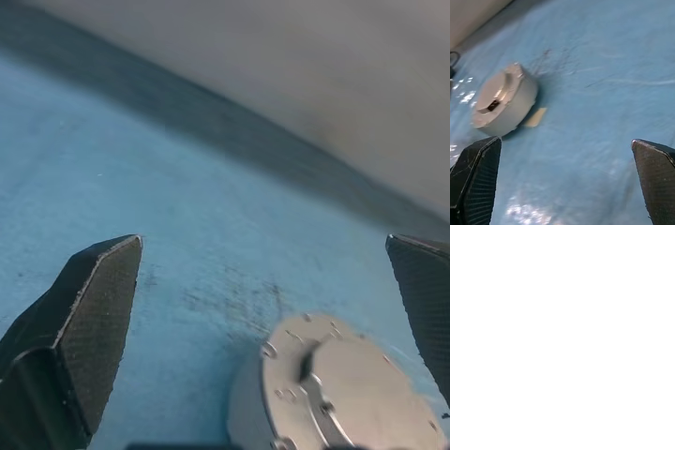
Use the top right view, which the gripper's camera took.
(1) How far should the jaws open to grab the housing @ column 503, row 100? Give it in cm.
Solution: 8.9 centimeters
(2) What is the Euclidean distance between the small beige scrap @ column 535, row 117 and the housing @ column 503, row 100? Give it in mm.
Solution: 41 millimeters
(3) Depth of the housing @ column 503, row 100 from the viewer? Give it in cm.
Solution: 26.0 centimeters
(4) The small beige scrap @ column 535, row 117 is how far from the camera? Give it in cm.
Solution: 26.0 centimeters
